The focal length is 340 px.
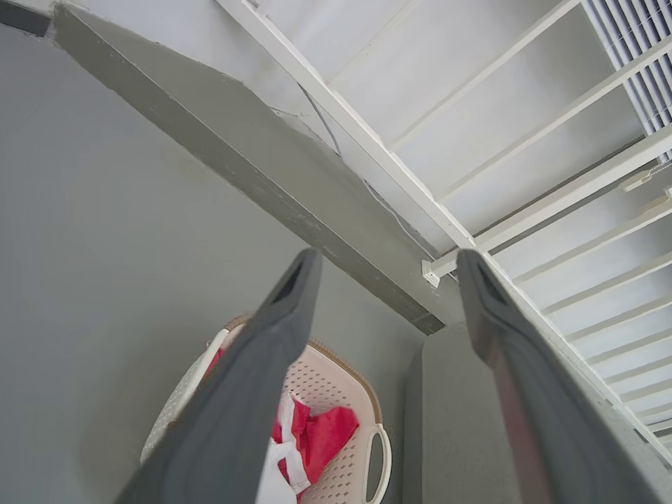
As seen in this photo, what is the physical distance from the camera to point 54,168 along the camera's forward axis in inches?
21.03

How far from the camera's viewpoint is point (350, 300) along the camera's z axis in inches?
33.31

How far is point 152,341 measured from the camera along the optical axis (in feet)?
1.677

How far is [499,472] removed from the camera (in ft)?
1.576

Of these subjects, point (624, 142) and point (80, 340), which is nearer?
point (80, 340)

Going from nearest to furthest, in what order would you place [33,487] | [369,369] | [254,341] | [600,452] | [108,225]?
[600,452] → [254,341] → [33,487] → [108,225] → [369,369]

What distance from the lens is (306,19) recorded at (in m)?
0.766

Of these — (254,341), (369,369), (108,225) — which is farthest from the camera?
(369,369)

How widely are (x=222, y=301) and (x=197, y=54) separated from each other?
0.554 meters

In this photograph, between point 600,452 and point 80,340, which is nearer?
point 600,452

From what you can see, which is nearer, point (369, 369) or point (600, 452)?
point (600, 452)

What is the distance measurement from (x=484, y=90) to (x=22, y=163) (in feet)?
3.239

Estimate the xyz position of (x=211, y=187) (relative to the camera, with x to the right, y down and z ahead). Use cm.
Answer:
(-25.3, -13.2, 72.8)

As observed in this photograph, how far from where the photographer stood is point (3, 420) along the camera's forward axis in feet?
1.226

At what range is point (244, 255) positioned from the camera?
698mm

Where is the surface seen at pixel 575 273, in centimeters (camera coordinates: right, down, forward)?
(81.6, 7.5, 107.6)

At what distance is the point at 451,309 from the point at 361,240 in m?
0.396

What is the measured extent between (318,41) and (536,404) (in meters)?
0.962

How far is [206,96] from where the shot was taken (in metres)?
0.745

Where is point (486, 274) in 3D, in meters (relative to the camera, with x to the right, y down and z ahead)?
(0.041, 0.006, 0.090)

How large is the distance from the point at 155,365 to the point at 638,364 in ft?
5.209

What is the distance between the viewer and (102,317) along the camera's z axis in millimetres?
485

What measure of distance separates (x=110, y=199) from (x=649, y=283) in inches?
57.83
